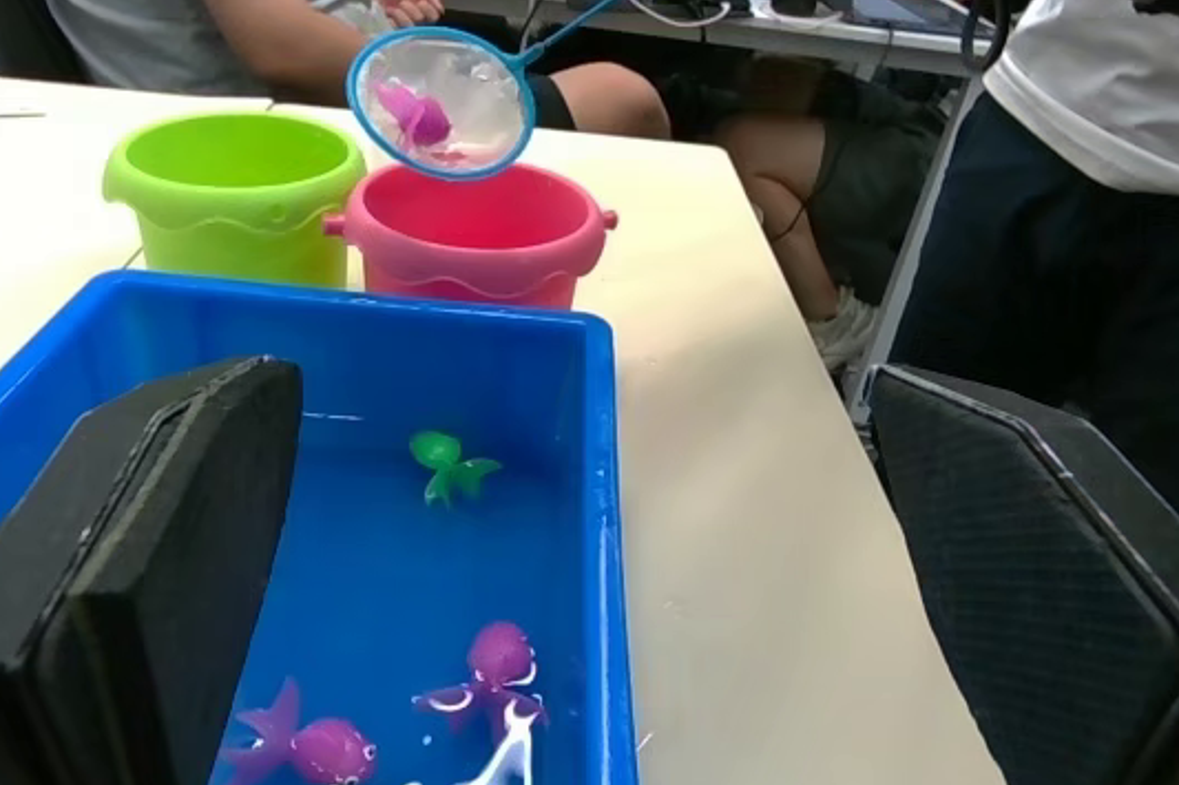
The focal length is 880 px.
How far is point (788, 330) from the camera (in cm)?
49.8
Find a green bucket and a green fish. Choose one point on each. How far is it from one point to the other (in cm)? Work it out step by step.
Green bucket: pixel (206, 224), depth ≈ 37.0 cm
Green fish: pixel (432, 447), depth ≈ 34.0 cm
Gap in the image plane ≈ 13.5 cm
Depth gap = 37.0 - 34.0 = 3.0 cm
Straight-line distance = √(gap in the image plane² + depth gap²) = √(13.5² + 3.0²) = 13.8 cm
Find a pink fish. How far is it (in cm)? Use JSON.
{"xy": [330, 750], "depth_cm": 22.9}
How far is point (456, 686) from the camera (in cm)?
25.9
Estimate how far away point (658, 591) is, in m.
0.322
